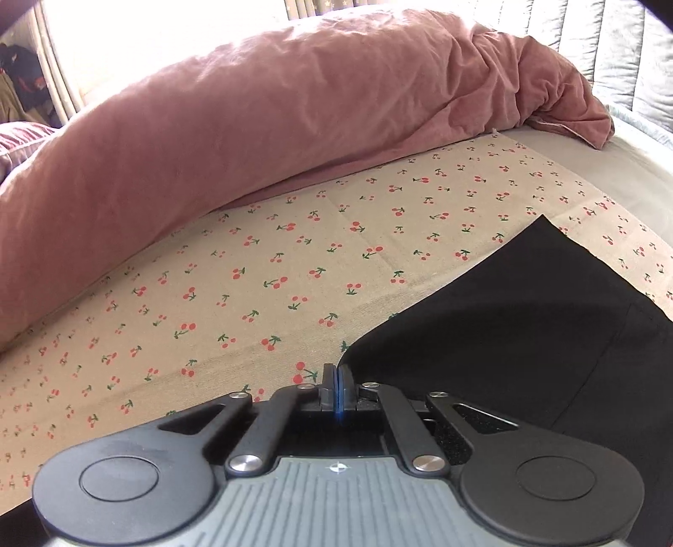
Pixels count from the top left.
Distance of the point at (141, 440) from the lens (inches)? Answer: Somewhere near 2.3 in.
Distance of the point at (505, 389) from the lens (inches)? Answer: Somewhere near 5.5 in.
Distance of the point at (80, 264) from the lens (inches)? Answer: Somewhere near 9.2 in.
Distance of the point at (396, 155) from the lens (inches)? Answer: Somewhere near 12.8 in.
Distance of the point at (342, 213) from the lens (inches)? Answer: Somewhere near 10.6 in.
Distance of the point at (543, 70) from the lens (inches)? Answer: Somewhere near 12.1 in.
